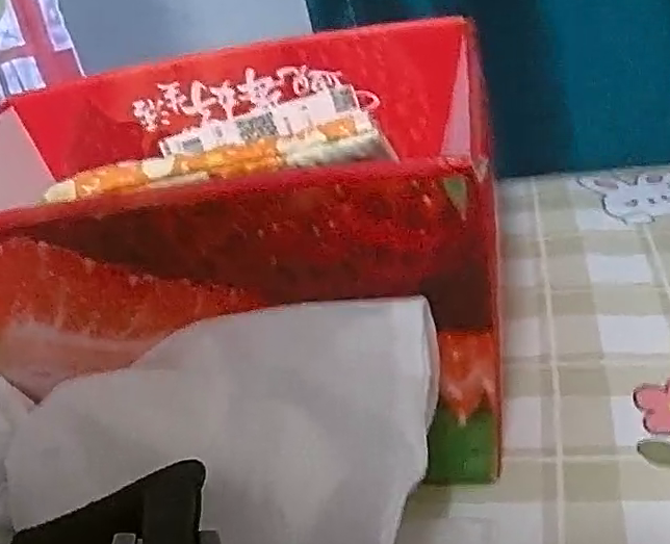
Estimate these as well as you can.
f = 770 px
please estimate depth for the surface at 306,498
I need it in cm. 20.4
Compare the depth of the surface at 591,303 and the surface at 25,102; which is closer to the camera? surface at 591,303
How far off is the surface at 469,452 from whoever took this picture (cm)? 27.7
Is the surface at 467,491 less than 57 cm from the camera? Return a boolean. True
